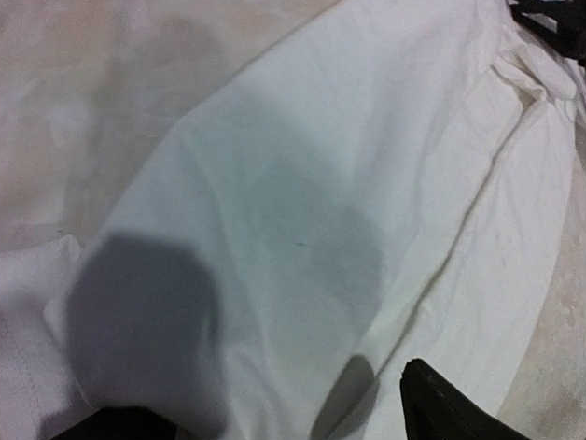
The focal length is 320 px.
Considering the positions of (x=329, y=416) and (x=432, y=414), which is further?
(x=329, y=416)

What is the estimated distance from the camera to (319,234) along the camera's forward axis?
0.12m

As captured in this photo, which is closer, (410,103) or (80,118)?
(80,118)

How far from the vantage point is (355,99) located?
0.14m

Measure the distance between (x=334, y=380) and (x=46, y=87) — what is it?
0.17 m

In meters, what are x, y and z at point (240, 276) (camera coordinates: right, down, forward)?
(-0.019, 0.020, 0.110)

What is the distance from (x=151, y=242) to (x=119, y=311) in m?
0.03

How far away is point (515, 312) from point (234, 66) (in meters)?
0.21

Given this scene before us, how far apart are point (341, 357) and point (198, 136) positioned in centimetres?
10.2

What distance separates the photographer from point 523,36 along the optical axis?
226 millimetres

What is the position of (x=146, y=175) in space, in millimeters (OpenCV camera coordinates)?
(-51, -16, 103)

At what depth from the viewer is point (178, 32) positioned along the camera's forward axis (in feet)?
0.37

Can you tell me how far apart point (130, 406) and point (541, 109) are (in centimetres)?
35.1

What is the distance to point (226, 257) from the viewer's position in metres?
0.11

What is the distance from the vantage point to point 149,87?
0.350 feet

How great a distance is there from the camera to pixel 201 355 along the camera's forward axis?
0.10 metres

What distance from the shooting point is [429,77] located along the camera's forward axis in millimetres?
162

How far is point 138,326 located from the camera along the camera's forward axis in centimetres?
9.5

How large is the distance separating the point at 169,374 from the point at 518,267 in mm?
203

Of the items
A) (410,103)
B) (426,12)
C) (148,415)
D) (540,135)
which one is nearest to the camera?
(148,415)

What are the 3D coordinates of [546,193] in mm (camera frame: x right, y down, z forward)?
(203, -20, 198)

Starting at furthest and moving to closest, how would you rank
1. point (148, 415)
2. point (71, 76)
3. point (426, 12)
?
1. point (426, 12)
2. point (71, 76)
3. point (148, 415)

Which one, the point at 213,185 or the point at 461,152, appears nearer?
the point at 213,185
